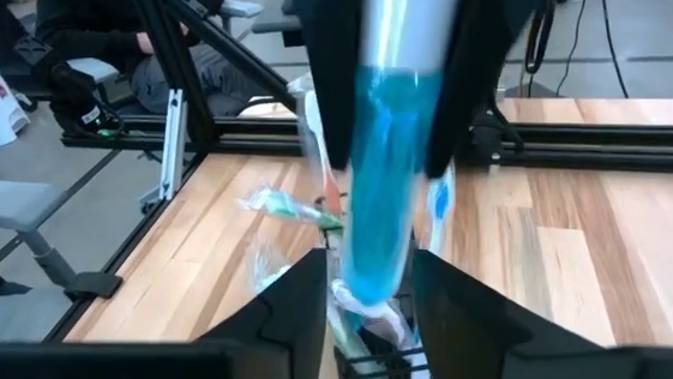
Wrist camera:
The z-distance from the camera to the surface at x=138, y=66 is 1.31 metres.
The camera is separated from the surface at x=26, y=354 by 0.03 metres.
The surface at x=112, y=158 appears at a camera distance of 2.13 metres.
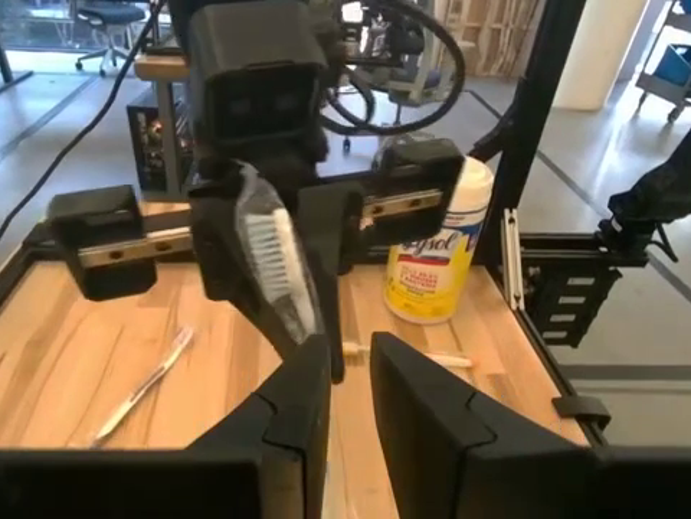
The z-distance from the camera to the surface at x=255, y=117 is 0.19 metres.
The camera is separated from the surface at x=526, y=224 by 2.68 metres.
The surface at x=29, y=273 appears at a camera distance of 0.67 metres.
